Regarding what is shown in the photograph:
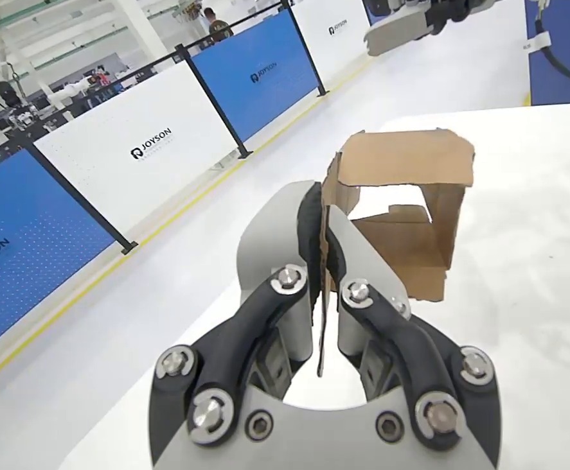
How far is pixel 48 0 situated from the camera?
397.3 cm

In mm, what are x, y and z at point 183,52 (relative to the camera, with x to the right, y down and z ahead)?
(-954, -1700, 2829)

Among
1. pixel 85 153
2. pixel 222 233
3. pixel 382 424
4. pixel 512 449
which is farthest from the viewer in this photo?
pixel 85 153

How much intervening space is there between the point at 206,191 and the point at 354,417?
296.9cm

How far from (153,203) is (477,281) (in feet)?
9.416

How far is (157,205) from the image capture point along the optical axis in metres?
2.864

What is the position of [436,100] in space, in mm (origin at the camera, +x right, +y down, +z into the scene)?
(1245, -1114, 2334)

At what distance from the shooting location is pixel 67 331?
2.114m

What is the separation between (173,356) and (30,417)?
7.300 feet

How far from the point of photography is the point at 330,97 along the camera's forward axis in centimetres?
345.5

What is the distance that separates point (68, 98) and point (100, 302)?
9.192 feet

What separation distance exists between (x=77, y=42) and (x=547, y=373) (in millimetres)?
5819

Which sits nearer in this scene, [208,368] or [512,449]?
[208,368]

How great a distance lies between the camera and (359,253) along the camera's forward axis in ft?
0.339

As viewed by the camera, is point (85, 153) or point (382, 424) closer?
point (382, 424)

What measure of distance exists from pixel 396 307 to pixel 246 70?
3540 mm

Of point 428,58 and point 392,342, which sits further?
point 428,58

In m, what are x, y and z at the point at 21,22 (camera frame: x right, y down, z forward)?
(-3.427, -2.723, 3.888)

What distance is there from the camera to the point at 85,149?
8.136 feet

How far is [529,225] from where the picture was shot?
372mm

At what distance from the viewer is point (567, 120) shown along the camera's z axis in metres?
0.463

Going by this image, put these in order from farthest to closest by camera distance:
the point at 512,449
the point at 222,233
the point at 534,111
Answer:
the point at 222,233 → the point at 534,111 → the point at 512,449

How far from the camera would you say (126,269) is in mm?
2401
